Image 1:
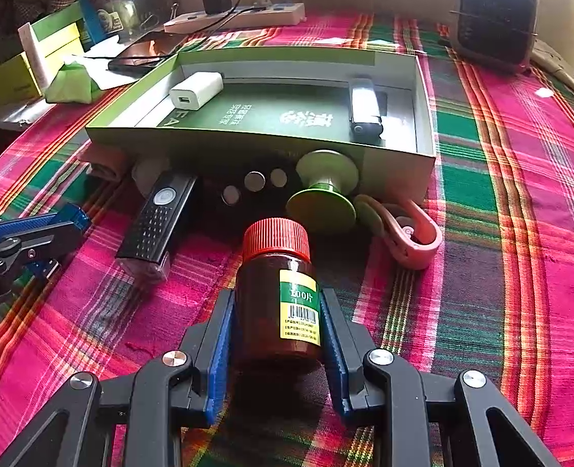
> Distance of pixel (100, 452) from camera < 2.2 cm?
no
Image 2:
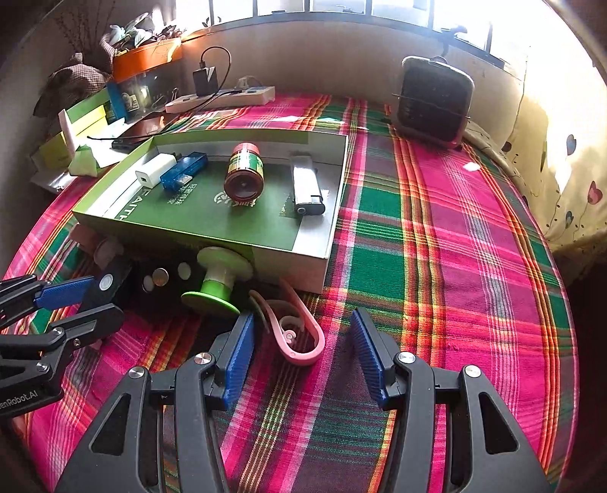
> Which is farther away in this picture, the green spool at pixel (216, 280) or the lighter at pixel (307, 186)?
the lighter
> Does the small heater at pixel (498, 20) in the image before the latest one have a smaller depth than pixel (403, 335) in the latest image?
no
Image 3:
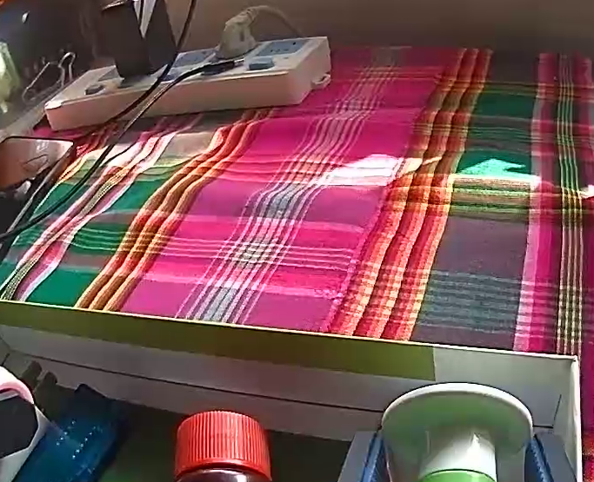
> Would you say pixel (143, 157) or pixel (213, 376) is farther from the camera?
pixel (143, 157)
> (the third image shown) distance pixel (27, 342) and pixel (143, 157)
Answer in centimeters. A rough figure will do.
around 17 cm
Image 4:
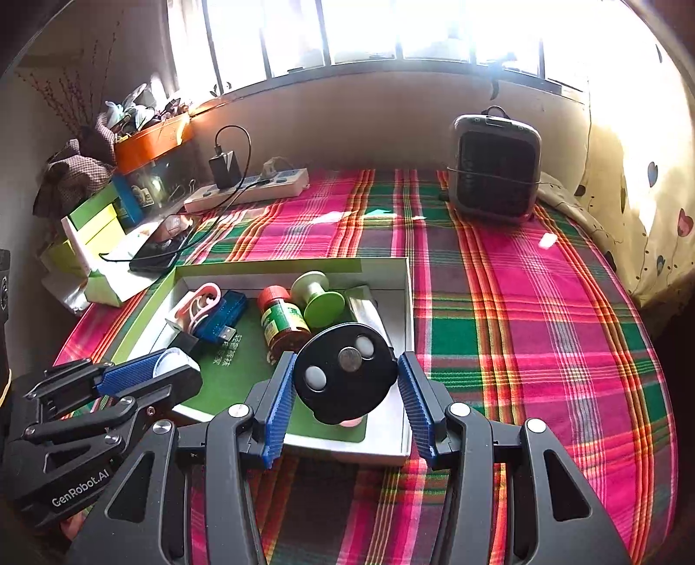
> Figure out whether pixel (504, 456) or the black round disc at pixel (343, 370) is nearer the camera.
pixel (504, 456)
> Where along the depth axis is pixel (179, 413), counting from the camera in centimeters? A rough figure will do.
around 13 cm
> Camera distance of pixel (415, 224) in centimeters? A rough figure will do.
around 31 cm
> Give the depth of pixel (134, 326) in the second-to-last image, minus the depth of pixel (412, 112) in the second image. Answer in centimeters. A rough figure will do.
-9 cm
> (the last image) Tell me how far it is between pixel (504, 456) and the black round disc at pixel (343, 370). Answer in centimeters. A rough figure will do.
around 7 cm
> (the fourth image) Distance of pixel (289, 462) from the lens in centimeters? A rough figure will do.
around 14 cm
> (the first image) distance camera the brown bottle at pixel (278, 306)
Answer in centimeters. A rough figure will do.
around 10 cm
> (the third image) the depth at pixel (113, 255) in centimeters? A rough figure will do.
around 27 cm
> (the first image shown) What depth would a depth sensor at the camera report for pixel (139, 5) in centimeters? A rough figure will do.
around 50 cm
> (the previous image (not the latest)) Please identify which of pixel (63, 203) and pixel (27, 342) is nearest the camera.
pixel (27, 342)
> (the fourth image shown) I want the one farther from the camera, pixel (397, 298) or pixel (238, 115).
pixel (238, 115)
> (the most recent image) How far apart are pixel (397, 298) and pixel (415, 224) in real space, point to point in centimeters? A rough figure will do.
around 13 cm
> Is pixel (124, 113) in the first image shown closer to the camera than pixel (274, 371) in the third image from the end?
no
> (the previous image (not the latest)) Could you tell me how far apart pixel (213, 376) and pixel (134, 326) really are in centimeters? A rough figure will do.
around 3 cm
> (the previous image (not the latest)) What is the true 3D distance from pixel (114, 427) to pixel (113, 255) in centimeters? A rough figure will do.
around 12 cm
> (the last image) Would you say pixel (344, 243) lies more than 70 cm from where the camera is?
no
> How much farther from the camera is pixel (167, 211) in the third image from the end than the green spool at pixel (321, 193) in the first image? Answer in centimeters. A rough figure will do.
4 cm
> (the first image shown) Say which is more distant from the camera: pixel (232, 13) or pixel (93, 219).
pixel (232, 13)
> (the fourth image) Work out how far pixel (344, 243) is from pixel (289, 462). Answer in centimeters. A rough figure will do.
around 23 cm
